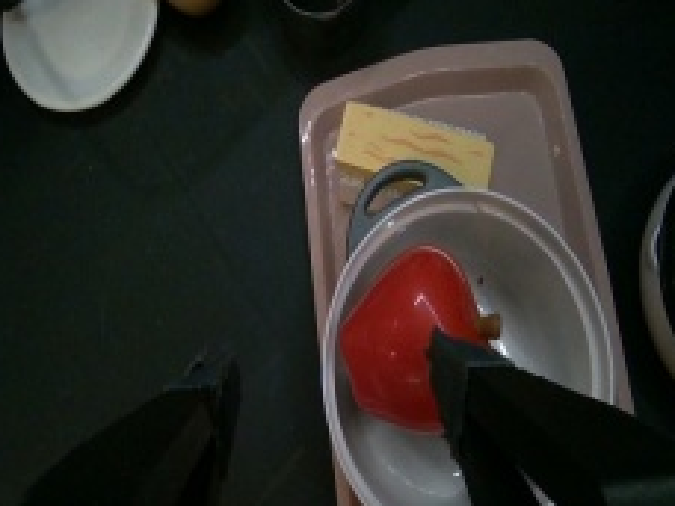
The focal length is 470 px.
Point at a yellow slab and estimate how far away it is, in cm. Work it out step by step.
Position in the image: (415, 143)
Edges: (339, 134), (489, 172)
Span in the image = sqrt((489 - 339)^2 + (172 - 134)^2) = 155 px
Physical span ≈ 7.5 cm
Distance from the camera = focal length * physical span / span in the image = 470 * 7.5 / 155 = 22.7 cm
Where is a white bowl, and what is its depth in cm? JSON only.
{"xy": [540, 315], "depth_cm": 21.6}
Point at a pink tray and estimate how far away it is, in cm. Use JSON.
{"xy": [528, 143], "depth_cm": 26.5}
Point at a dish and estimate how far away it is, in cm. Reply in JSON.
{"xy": [81, 19], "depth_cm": 31.0}
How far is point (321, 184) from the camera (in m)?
0.27
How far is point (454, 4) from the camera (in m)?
0.29
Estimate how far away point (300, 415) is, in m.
0.26
